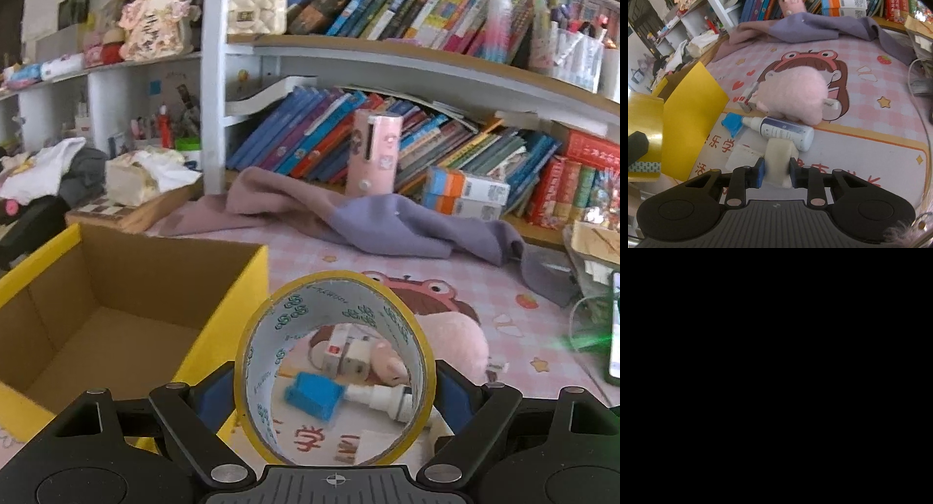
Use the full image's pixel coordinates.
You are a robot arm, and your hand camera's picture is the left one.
Input: what depth is the yellow cardboard box at [220, 347] at
Report lengths in millimeters. Format: JSON
Output: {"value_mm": 235}
Input: Find the depth of the surface at [488, 319]. Report lengths in millimeters. Format: JSON
Output: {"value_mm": 426}
Input: The bookshelf at [434, 63] or the surface at [460, 475], which one's closer? Format: JSON
Output: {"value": "surface at [460, 475]"}
Input: Compute the norm of the vector from the tape roll at [335, 368] to the surface at [488, 319]. Report lengths in millimeters. Format: JSON
Output: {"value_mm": 229}
Input: From where the camera is, is the surface at [284, 155] the more distant one compared to the tape roll at [335, 368]? Format: JSON
Output: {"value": true}
Input: What is the depth value of the surface at [419, 304]? Report lengths in millimeters. Format: JSON
Output: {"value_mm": 450}
Input: which one closer to camera, the surface at [311, 350] or the surface at [443, 0]? Format: JSON
Output: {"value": "surface at [311, 350]"}
Input: Find the distance between the surface at [110, 384] and the camera. Report lengths in millimeters. Format: JSON
Output: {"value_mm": 305}
